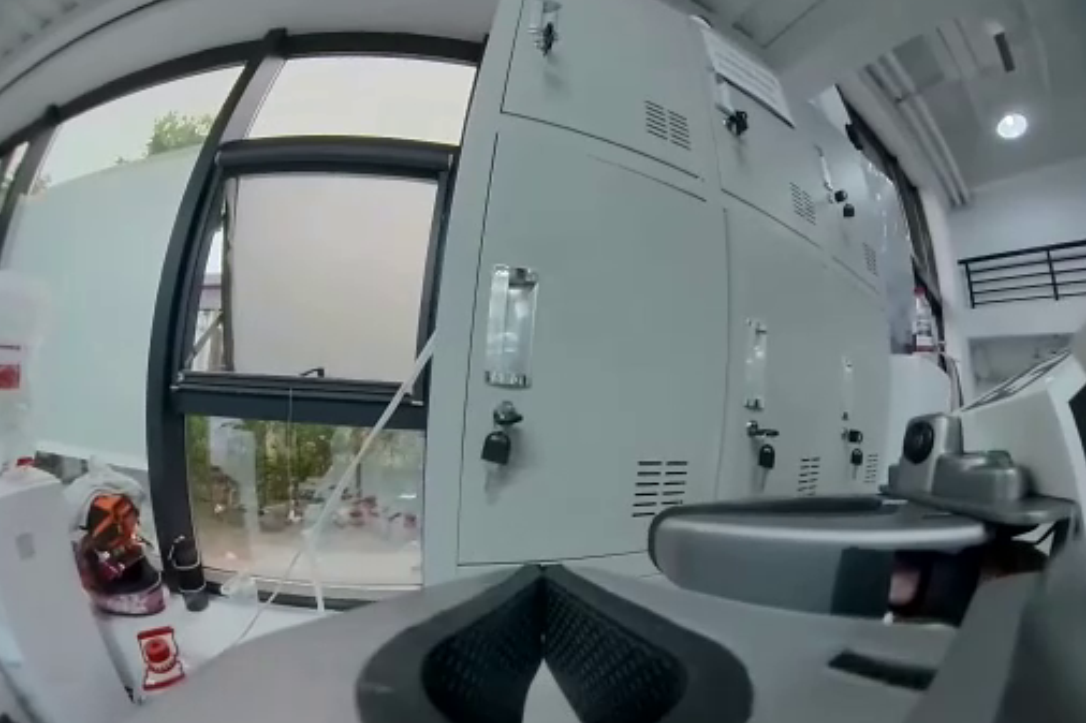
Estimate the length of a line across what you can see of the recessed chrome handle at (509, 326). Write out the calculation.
Actual size ≈ 10.8 cm
Endpoints: (504, 386), (516, 266)
Apparent size = sqrt((516 - 504)^2 + (386 - 266)^2) = 121 px
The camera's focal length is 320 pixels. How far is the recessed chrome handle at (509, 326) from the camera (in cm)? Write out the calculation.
Depth = focal length * actual size / apparent size = 320 * 10.8 / 121 = 28.6 cm
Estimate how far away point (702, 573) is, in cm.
8.1
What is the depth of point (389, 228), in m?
0.96
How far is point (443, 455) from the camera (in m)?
0.27
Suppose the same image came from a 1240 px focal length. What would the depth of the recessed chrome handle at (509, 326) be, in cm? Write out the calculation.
Depth = focal length * actual size / apparent size = 1240 * 10.8 / 121 = 110.7 cm
